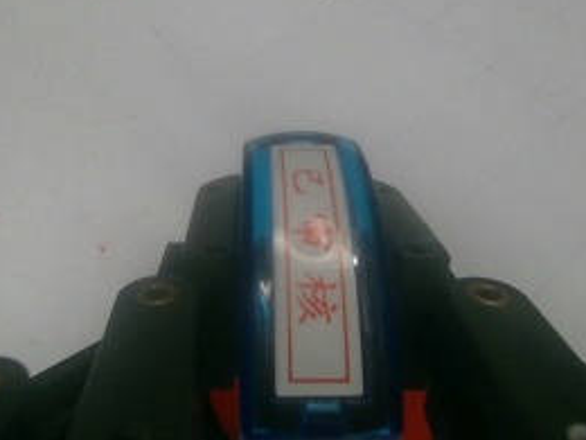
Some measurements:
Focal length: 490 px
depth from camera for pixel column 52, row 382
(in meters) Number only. 0.07
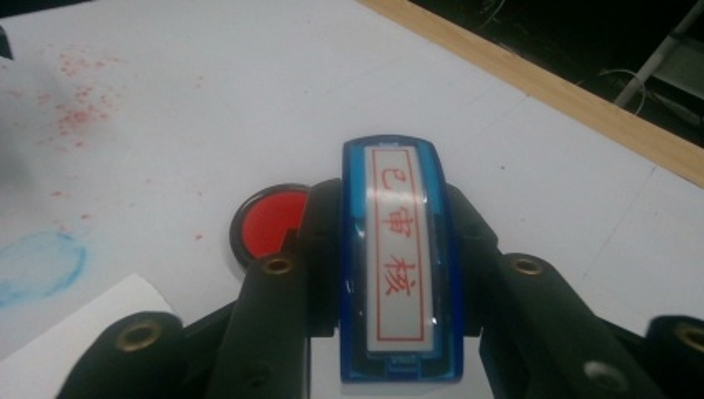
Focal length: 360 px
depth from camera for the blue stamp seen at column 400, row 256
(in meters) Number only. 0.08
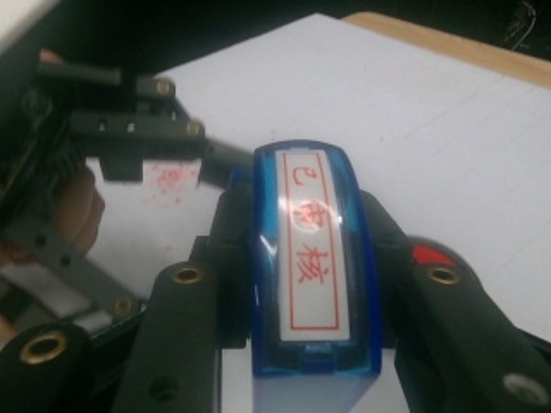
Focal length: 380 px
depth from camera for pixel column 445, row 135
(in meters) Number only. 0.32
